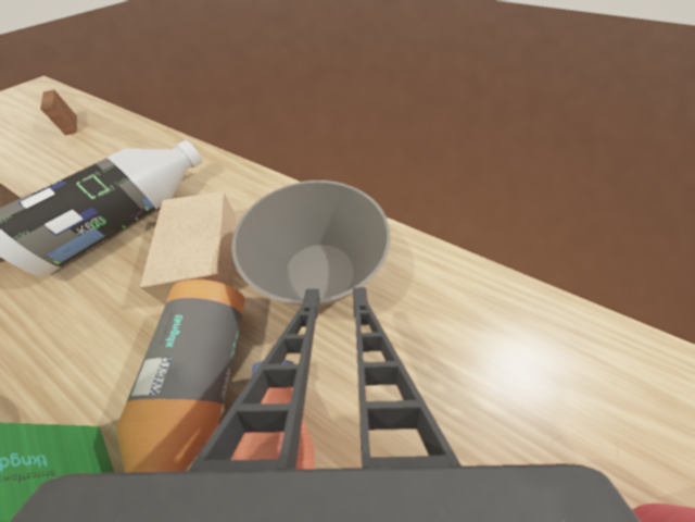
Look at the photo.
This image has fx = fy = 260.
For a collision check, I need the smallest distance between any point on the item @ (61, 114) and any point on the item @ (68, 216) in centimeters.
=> 22.0
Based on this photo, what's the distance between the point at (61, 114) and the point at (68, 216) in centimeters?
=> 29.4
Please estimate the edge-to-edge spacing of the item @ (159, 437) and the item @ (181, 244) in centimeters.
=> 1.1
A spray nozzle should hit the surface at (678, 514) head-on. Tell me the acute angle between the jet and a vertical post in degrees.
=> 87
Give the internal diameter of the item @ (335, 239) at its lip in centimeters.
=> 12.3
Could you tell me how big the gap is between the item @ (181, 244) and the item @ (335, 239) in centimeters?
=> 3.1
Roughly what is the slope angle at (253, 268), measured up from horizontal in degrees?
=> 68
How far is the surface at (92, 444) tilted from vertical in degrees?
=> 0
